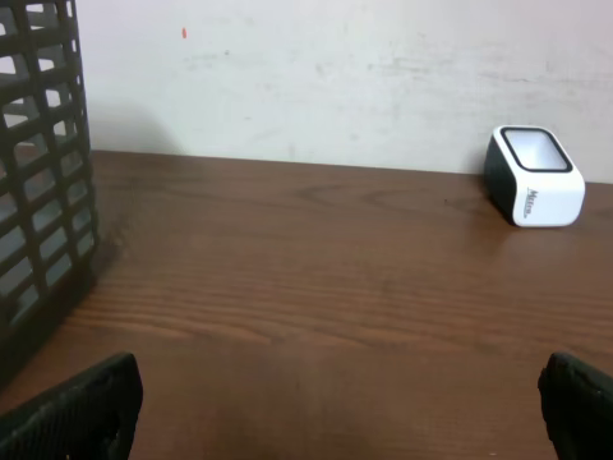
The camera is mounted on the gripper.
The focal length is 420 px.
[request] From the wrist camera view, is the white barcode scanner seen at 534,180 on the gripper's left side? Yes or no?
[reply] no
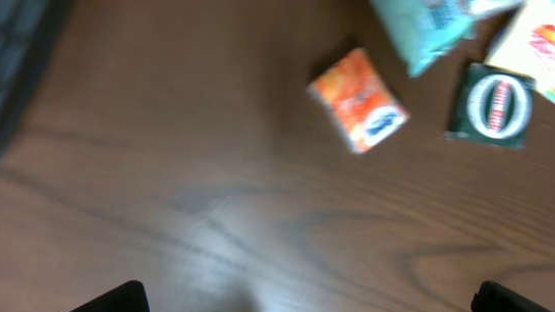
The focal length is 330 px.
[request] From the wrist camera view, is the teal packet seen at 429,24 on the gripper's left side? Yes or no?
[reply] no
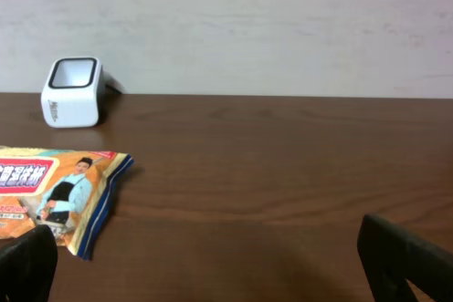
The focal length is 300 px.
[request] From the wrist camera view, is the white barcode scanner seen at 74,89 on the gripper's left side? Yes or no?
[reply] yes
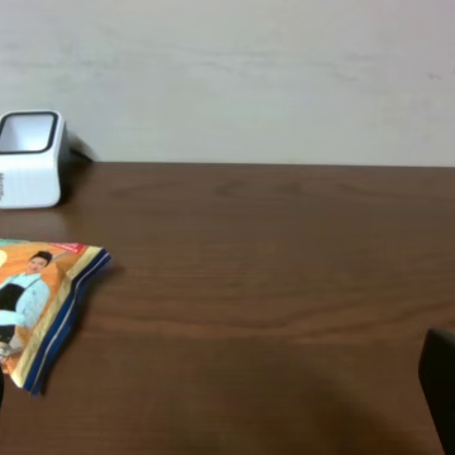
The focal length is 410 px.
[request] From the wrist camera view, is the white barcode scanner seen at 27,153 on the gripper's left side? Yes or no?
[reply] yes
